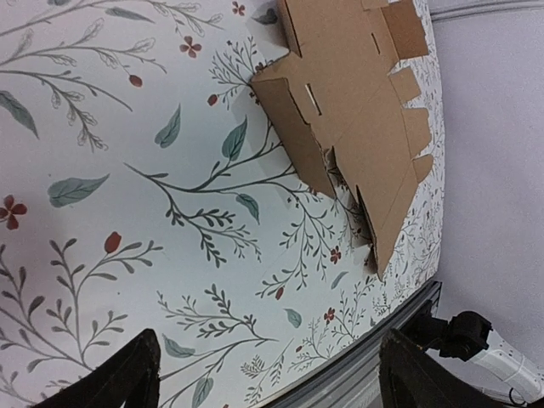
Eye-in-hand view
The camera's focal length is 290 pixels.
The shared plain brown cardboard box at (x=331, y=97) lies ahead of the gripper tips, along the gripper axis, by 20.7 cm.
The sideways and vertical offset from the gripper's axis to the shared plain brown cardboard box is 5.7 cm to the right and 6.7 cm up.
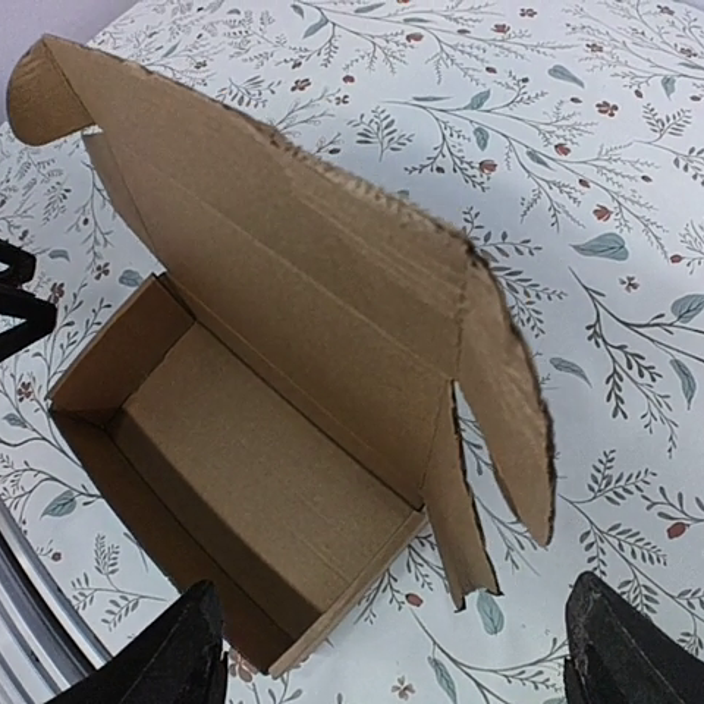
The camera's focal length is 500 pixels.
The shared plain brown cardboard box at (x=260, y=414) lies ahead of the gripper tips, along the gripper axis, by 15.8 cm.
